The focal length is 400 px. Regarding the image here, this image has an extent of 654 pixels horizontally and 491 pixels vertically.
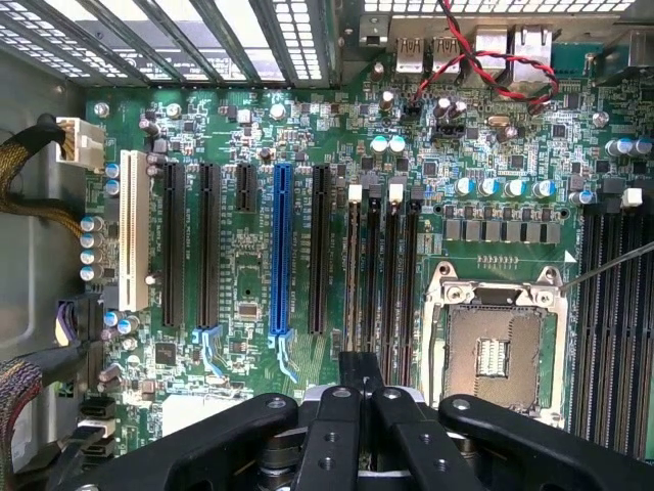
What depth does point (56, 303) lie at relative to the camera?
206mm

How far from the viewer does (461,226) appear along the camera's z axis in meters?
0.214

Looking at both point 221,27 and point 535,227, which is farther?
point 535,227

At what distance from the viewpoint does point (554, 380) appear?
0.216m

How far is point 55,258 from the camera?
21.5 cm

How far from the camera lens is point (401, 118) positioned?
8.39 inches

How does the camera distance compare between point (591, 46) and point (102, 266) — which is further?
point (102, 266)

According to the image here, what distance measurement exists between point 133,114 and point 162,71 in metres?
0.036

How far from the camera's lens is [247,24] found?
0.155m

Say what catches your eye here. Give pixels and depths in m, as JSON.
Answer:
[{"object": "shiny square metal chip socket", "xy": [496, 348], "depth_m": 0.217}]

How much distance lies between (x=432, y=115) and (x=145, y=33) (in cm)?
14.2

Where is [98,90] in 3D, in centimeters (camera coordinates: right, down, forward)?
(-12.9, -9.0, 22.5)

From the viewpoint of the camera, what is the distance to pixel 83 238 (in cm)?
22.0

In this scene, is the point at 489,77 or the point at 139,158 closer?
the point at 489,77

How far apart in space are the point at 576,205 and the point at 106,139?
0.261 meters

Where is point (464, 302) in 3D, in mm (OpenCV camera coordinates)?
(74, 28, 216)

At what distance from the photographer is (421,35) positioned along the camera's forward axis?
195 mm

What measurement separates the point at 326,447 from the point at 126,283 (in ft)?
0.566
